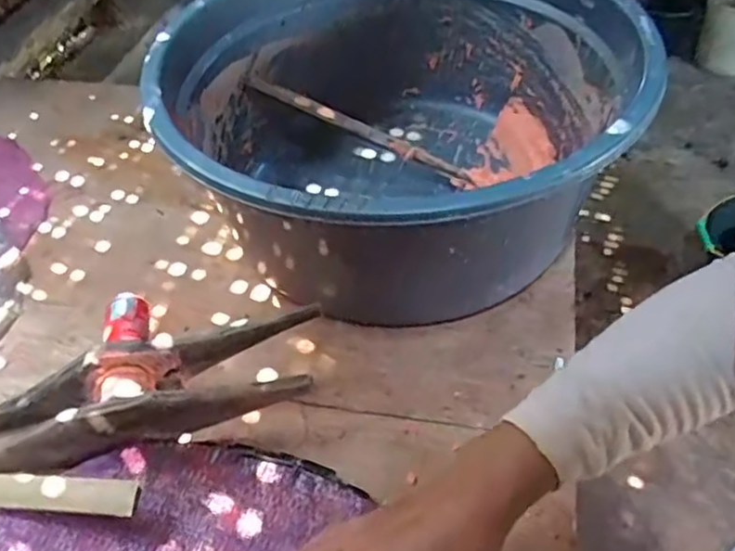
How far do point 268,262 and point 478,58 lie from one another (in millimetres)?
333

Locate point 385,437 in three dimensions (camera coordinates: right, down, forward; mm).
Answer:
(14, 122, 493)

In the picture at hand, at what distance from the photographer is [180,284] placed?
2.025 ft

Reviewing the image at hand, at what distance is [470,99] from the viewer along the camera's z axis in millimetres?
750

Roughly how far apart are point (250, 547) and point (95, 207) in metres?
0.422

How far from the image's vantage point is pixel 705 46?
7.761 feet

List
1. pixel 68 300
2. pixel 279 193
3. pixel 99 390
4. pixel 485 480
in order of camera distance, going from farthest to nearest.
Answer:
pixel 68 300, pixel 99 390, pixel 279 193, pixel 485 480

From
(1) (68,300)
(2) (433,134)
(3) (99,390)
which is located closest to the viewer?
(3) (99,390)

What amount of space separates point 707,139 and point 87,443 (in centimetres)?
233.0

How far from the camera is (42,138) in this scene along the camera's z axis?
777 millimetres

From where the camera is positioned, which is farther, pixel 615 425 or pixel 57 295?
pixel 57 295

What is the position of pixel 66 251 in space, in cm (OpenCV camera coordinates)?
(-30.0, -2.3, 65.1)

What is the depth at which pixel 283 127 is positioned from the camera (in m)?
0.734

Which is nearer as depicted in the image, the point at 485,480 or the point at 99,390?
the point at 485,480

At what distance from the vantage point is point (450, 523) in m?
0.346

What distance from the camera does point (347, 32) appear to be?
29.24 inches

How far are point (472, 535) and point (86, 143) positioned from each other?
0.640 m

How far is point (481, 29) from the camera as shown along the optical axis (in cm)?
70.2

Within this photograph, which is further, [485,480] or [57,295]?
[57,295]

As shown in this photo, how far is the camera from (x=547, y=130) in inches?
27.19

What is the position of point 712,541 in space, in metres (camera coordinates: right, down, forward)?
(0.693, 0.535, 1.331)

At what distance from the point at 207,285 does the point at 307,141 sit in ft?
0.712

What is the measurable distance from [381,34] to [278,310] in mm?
351
